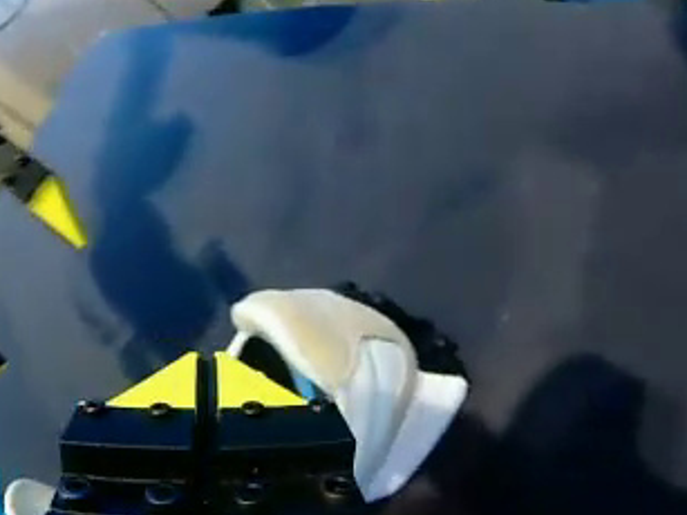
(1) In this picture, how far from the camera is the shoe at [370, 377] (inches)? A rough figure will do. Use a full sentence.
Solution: The shoe at [370, 377] lies at roughly 7 inches from the camera.
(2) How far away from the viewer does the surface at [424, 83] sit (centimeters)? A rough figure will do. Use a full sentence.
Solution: The surface at [424, 83] sits 33 centimeters from the camera.
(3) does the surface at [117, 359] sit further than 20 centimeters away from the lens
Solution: Yes
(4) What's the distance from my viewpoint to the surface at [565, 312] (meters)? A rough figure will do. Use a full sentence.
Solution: The surface at [565, 312] sits 0.23 meters from the camera.
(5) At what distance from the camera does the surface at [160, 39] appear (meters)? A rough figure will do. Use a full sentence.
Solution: Relative to the camera, the surface at [160, 39] sits at a depth of 0.63 meters.
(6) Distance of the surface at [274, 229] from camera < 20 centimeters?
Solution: No
